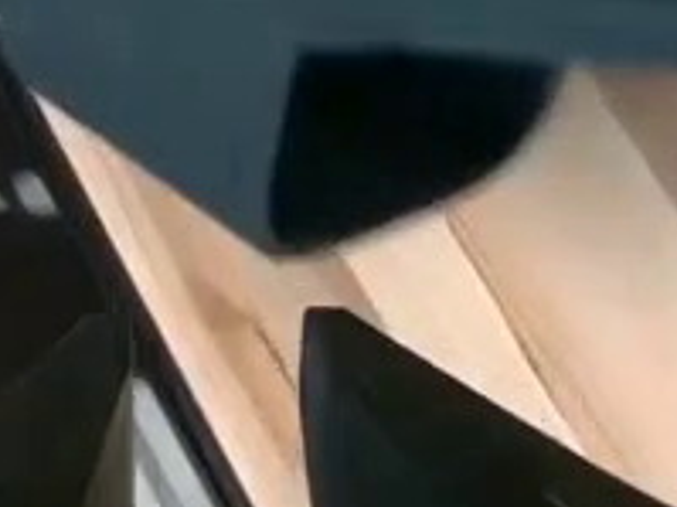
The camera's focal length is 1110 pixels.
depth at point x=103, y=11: 17.7 cm
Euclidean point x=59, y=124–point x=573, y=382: 19.5 cm
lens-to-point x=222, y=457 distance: 37.3 cm
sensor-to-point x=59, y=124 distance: 37.2 cm
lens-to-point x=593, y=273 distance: 25.6 cm
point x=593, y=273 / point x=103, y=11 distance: 13.0 cm
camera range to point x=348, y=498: 9.2 cm
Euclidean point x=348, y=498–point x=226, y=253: 25.0 cm
